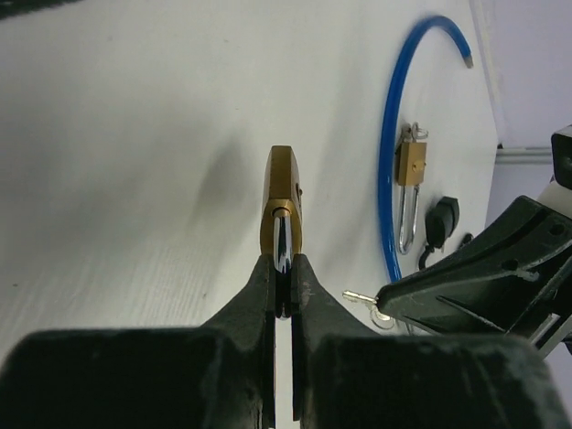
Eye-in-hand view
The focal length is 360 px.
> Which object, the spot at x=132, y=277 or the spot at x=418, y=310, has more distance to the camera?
the spot at x=418, y=310
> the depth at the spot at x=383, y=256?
approx. 0.369 m
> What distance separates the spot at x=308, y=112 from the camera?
approx. 0.245 m
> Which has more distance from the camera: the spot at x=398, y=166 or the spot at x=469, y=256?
the spot at x=398, y=166
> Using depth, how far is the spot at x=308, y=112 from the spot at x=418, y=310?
approx. 0.149 m
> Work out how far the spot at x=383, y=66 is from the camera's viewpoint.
approx. 0.329 m
